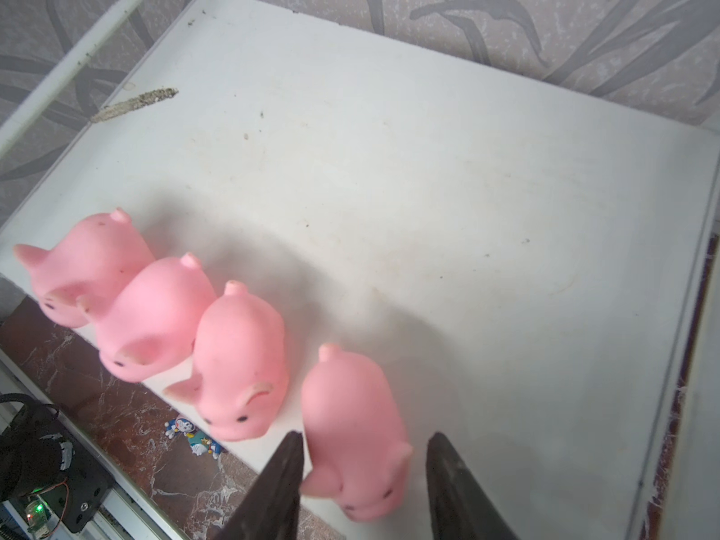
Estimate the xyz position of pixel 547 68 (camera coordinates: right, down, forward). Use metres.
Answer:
(0.262, -0.263, 0.424)

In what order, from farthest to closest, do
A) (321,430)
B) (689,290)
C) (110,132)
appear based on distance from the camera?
(110,132) → (689,290) → (321,430)

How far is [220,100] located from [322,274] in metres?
0.114

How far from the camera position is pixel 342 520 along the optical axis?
10.1 centimetres

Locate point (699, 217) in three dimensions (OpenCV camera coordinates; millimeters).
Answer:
(131, -19, 118)

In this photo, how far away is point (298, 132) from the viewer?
0.505 feet

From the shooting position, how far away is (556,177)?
0.426 ft

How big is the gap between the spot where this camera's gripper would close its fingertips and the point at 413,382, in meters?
0.030

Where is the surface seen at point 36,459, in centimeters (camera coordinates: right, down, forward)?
(-42.7, 23.4, 39.9)

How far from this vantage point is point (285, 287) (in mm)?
129

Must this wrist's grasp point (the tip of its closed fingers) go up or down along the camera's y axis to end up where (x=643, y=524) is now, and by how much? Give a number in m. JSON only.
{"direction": "down", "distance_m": 0.021}

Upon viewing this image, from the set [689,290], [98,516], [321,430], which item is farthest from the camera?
[98,516]

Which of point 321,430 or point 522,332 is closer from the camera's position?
point 321,430

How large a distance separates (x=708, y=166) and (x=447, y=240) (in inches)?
4.29

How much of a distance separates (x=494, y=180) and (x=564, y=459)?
101 millimetres

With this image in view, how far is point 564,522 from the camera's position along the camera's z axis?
0.094 meters

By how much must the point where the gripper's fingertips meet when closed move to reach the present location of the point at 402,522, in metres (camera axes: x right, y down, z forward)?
(0.015, 0.026, 0.005)

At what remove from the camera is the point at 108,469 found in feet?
1.435

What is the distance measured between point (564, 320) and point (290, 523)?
109 mm

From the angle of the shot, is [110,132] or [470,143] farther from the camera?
[110,132]

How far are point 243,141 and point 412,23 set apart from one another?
1.500 feet

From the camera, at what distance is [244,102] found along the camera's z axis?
16.5 centimetres

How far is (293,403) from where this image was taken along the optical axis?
0.115m

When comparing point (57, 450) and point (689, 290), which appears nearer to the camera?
point (689, 290)

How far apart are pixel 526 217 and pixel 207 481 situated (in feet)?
1.636

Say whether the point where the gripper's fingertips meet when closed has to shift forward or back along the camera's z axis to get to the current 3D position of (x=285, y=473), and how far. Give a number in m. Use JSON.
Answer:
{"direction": "back", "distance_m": 0.018}

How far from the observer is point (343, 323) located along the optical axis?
122 millimetres
